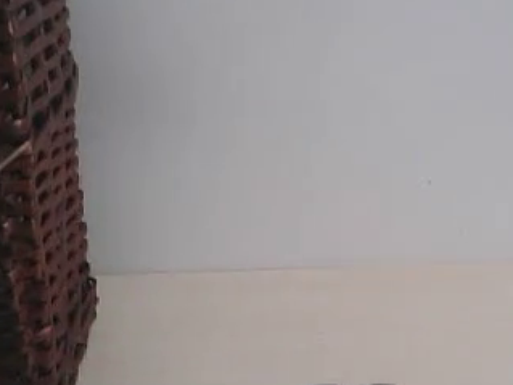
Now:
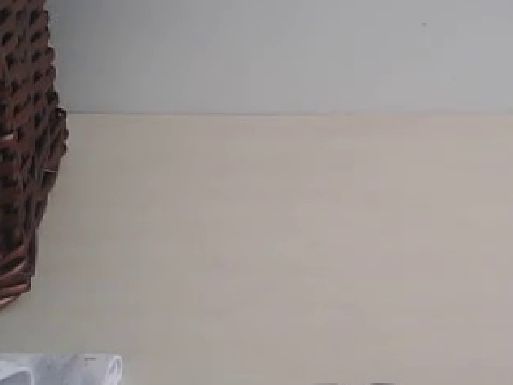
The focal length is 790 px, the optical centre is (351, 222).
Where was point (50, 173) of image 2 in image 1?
[81, 343]
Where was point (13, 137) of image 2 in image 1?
[50, 328]
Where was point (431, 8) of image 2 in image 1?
[439, 167]
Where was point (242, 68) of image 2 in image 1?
[262, 227]
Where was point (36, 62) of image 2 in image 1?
[70, 242]
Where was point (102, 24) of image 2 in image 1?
[131, 193]
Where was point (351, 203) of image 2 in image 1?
[369, 362]
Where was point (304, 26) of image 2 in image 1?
[320, 187]
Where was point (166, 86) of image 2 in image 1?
[191, 245]
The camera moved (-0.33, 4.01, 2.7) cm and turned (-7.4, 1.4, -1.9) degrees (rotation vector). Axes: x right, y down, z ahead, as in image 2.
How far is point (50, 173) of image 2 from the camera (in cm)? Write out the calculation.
Match in image 1: (81, 343)
Lens distortion: small
Corrected for the turn = (81, 343) rotated by (7.4, -1.4, 1.9) degrees = (60, 231)
Disparity in y = 231 - 173 = 58 px
Pixels from centre = 231 - 222 = 9 px
Depth = (focal length × move down - pixels from centre × move ahead) / disparity = (790 × 4.01 - 9 × 2.7) / 58 = (3167.9 - 24.3) / 58 = 3143.6 / 58 = 54.2 cm
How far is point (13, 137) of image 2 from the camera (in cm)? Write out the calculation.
Match in image 1: (50, 328)
Lens distortion: small
Corrected for the turn = (50, 328) rotated by (7.4, -1.4, 1.9) degrees = (29, 216)
Disparity in y = 216 - 137 = 79 px
Pixels from centre = 216 - 222 = -6 px
Depth = (focal length × move down - pixels from centre × move ahead) / disparity = (790 × 4.01 - (-6) × 2.7) / 79 = (3167.9 - (-16.2)) / 79 = 3184.1 / 79 = 40.3 cm
